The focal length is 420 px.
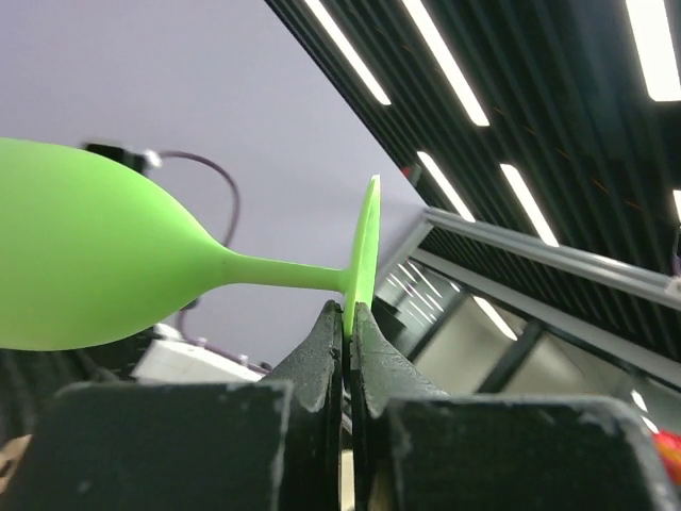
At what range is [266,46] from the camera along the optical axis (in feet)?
2.448

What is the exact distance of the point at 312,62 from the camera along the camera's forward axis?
79.0 cm

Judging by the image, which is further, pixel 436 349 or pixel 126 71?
pixel 436 349

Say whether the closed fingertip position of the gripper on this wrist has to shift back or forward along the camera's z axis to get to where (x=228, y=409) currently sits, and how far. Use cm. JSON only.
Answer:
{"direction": "back", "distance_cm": 11.6}

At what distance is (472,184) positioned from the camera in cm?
336.4

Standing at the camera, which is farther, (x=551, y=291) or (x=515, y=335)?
(x=515, y=335)

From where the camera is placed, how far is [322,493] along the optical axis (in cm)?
6.5

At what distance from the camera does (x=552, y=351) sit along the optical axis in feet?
13.552

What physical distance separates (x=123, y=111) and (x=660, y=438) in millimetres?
3680

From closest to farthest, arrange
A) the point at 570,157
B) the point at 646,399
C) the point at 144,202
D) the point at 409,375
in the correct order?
1. the point at 409,375
2. the point at 144,202
3. the point at 570,157
4. the point at 646,399

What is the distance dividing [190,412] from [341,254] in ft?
3.050

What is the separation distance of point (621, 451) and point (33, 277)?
0.474 feet

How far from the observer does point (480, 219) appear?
150.64 inches

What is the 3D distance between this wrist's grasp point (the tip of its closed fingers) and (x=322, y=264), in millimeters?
798

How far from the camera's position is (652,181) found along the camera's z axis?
80.44 inches

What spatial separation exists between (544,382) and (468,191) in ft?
6.810

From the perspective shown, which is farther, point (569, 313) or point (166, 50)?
point (569, 313)

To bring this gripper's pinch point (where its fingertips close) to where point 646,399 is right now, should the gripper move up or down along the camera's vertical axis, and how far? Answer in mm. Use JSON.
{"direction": "down", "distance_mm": 1203}

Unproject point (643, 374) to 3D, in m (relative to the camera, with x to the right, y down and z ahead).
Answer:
(2.582, 1.024, 3.569)

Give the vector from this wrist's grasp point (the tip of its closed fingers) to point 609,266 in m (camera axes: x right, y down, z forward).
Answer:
(0.420, -0.002, 0.510)

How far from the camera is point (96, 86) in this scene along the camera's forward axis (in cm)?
64.4

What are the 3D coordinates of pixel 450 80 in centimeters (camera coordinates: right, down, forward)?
(60.8, -102.2, 240.3)

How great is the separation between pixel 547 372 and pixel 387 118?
2882 millimetres

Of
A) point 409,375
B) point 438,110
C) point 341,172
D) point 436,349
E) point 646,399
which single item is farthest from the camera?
point 436,349

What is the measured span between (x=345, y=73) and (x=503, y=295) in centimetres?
292.3

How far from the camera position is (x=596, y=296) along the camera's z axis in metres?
3.511

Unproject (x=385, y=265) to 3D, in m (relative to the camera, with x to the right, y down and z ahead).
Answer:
(0.098, 0.023, 1.027)
